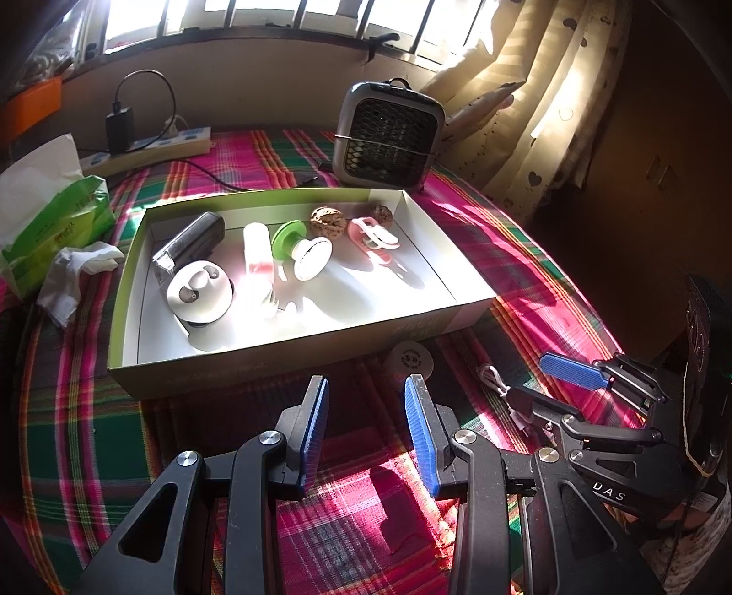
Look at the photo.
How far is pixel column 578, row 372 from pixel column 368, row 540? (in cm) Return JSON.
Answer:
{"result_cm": 17.7}
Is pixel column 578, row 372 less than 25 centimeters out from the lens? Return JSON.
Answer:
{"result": true}
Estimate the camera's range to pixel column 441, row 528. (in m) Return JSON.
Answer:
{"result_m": 0.114}
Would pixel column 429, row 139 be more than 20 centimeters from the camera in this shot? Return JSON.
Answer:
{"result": true}
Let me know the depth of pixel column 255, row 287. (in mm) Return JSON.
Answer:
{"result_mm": 175}
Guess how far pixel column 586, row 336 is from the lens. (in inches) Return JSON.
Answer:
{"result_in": 10.1}
